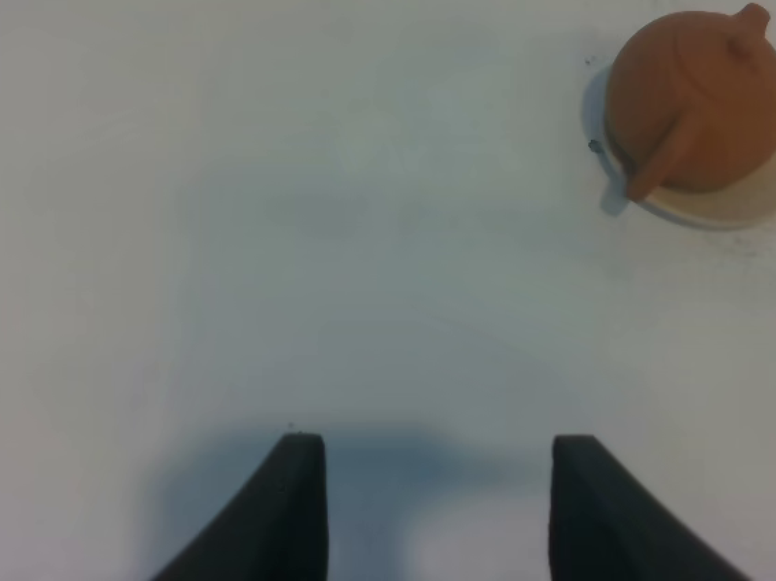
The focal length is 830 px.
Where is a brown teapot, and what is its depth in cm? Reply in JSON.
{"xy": [699, 100], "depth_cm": 35.8}
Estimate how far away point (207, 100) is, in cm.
39.8
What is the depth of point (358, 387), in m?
0.318
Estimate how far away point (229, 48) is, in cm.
42.1
